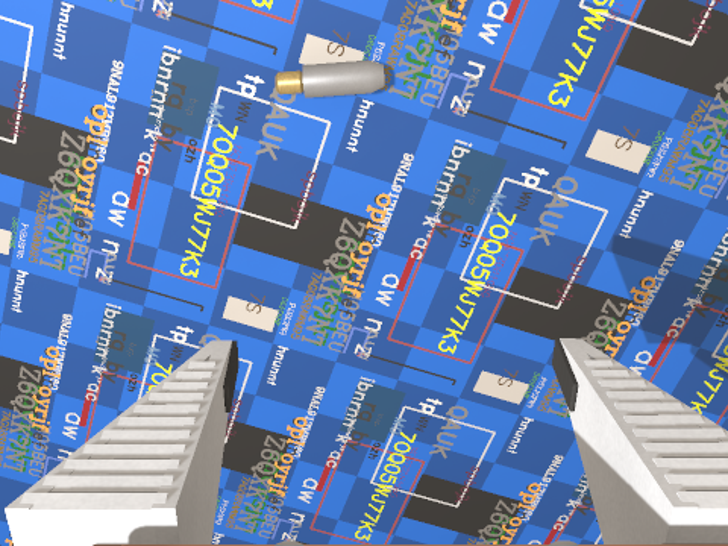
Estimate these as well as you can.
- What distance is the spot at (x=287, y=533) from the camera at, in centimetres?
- ~56.6 centimetres.
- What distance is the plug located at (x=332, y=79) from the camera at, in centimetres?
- ~41.3 centimetres.
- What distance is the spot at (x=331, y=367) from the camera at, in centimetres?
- ~50.7 centimetres.
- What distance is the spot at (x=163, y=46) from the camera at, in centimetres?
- ~42.2 centimetres.
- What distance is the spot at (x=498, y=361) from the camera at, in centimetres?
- ~50.4 centimetres.
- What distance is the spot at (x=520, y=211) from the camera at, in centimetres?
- ~46.1 centimetres.
